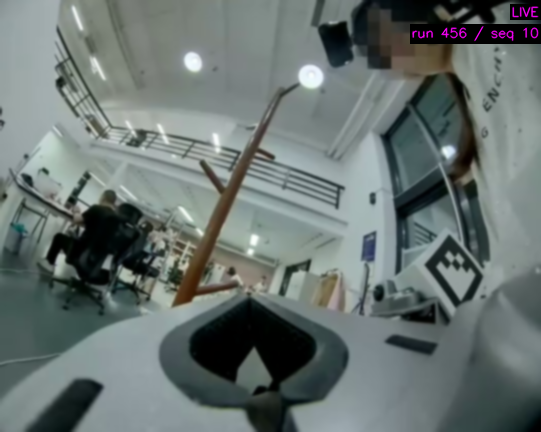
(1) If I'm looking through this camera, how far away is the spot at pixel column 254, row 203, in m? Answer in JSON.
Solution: {"value_m": 3.17}
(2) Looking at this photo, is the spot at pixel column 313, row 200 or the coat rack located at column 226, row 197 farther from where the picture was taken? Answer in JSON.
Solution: {"value": "spot at pixel column 313, row 200"}
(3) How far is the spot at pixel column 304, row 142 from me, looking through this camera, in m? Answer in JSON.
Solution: {"value_m": 4.31}
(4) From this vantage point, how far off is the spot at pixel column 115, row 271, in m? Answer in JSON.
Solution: {"value_m": 1.12}
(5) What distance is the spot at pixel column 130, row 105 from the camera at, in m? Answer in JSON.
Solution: {"value_m": 3.46}
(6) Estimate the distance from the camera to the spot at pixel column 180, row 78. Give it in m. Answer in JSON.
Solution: {"value_m": 3.44}
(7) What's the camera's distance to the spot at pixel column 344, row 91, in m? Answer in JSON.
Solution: {"value_m": 3.10}
